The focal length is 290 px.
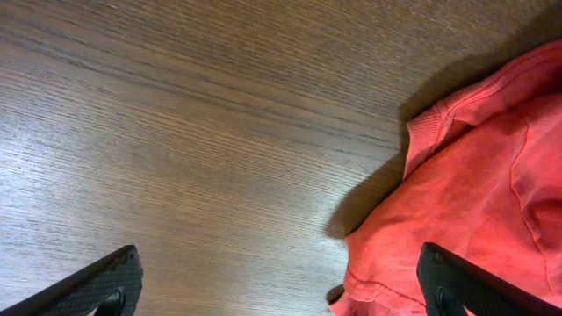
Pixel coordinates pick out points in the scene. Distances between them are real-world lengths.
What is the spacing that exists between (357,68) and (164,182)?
0.139 metres

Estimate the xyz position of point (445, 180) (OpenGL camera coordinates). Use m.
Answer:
(0.104, -0.014, -0.180)

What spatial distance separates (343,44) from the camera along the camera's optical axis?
0.509 ft

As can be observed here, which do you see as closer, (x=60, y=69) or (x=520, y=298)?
(x=520, y=298)

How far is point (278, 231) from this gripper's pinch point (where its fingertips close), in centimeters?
12.2

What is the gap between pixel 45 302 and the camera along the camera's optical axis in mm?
60

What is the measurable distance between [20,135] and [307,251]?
20.3 cm

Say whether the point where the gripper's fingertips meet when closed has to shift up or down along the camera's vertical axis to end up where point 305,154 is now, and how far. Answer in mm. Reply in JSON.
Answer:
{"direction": "up", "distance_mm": 37}

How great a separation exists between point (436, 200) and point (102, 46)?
21.4 centimetres

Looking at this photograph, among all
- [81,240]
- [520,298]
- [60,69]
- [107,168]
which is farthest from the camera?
[81,240]

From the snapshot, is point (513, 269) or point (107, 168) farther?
point (513, 269)

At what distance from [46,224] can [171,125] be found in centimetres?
11.8

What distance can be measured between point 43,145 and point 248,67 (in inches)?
5.07

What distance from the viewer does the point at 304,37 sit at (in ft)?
0.497

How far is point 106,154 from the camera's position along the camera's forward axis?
172 mm

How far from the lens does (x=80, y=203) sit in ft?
0.610

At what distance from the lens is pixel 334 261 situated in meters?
0.237

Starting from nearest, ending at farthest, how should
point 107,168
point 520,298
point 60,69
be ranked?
point 520,298 → point 60,69 → point 107,168

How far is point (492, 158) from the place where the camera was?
168 millimetres

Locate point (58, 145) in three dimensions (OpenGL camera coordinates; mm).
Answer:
(-131, 8, -166)

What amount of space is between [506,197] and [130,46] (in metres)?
0.249

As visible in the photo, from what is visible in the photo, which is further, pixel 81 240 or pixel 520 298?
pixel 81 240

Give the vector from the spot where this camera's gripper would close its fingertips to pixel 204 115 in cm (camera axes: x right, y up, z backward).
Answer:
(-4.4, 5.9, -7.1)

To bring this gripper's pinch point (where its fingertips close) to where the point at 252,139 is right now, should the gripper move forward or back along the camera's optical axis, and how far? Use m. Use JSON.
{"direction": "forward", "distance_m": 0.081}

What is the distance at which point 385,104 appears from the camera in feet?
0.573

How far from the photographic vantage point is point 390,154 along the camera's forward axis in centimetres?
19.2

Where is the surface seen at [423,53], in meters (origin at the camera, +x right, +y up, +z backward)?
(0.081, 0.060, -0.162)
